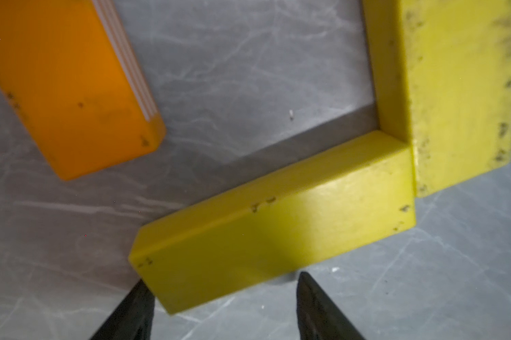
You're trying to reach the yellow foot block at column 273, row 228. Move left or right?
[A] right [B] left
A
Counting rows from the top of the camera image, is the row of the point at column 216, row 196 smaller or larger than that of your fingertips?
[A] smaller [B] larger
A
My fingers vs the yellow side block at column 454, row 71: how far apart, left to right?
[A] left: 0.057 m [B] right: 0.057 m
B
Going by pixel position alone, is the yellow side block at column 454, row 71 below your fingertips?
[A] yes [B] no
B
